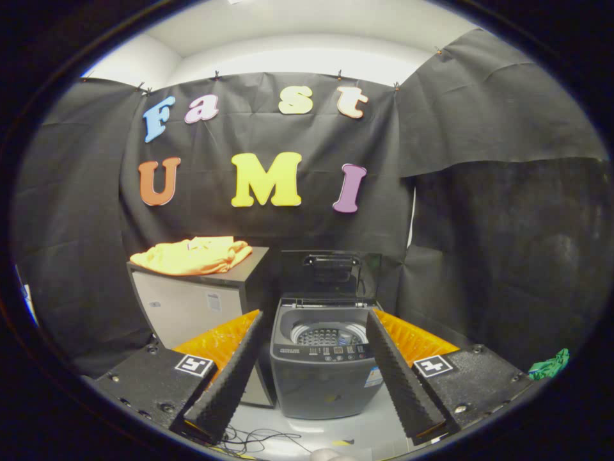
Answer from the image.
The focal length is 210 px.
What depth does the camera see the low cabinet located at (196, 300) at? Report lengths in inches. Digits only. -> 18.4
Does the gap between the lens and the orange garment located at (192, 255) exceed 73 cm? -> no
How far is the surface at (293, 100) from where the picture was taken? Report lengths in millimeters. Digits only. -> 947
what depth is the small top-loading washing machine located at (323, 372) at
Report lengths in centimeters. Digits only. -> 46.3
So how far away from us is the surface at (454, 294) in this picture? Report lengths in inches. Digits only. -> 26.9
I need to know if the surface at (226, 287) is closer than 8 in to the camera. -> no
